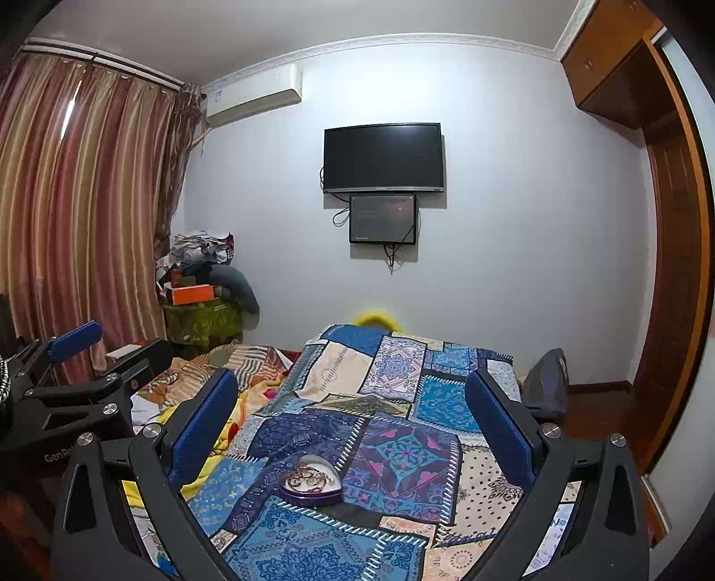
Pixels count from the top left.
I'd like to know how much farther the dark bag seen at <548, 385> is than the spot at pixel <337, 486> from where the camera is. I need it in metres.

0.89 m

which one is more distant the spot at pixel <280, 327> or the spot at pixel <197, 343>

The spot at pixel <280, 327>

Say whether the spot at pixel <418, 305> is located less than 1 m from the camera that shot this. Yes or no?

No

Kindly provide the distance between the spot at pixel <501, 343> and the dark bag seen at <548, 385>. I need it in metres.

0.42 m

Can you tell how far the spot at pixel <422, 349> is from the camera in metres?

0.97 m

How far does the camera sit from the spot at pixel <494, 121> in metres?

1.30 m

